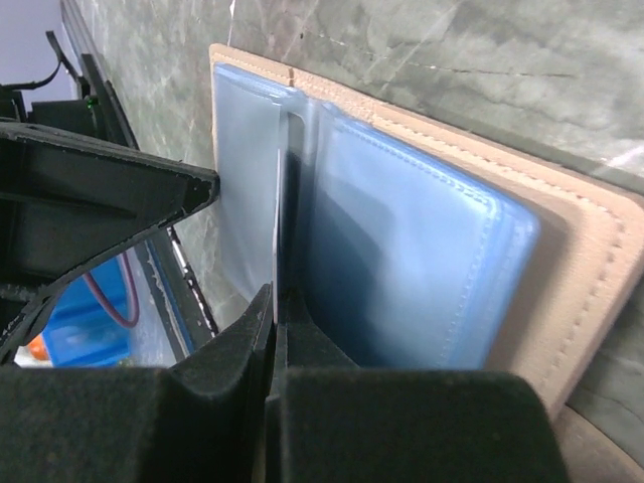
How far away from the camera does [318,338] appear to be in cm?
9.5

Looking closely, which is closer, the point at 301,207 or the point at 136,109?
the point at 301,207

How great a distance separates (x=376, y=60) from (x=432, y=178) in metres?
0.04

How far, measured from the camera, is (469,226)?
8.6 cm

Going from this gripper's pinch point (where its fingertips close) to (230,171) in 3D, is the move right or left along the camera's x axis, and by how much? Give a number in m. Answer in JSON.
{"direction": "left", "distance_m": 0.024}

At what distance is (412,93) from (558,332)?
57mm

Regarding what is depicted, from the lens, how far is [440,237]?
92 millimetres

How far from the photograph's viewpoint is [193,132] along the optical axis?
0.23m

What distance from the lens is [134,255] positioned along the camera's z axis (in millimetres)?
458

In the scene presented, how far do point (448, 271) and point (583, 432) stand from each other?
0.121 feet

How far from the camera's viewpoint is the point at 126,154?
0.17 m

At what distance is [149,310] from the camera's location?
1.436 feet

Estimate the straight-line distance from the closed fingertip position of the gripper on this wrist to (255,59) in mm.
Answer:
82

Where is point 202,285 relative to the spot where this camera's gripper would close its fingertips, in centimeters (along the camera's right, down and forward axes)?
(-6.1, 1.0, 12.4)

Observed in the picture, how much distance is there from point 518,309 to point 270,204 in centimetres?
9.5

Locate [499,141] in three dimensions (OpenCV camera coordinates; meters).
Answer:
(0.033, -0.019, 0.083)

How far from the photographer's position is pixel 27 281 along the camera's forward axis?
0.544ft

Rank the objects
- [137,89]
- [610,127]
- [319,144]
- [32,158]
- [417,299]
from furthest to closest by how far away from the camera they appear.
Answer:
1. [137,89]
2. [32,158]
3. [319,144]
4. [417,299]
5. [610,127]

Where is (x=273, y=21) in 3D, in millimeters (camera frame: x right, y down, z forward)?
(-16, -72, 141)

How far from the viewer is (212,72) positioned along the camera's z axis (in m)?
0.18

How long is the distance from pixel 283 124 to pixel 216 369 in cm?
8.6

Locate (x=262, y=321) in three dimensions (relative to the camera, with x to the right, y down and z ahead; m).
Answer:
(-0.015, 0.019, 0.106)

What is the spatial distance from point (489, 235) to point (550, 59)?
0.101 ft

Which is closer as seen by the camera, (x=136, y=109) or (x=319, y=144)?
(x=319, y=144)

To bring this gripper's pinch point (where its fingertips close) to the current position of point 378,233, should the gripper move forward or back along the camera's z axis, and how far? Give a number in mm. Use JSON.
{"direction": "back", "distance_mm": 39}

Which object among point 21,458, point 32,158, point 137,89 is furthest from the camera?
point 137,89

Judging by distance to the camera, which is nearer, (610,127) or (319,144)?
(610,127)
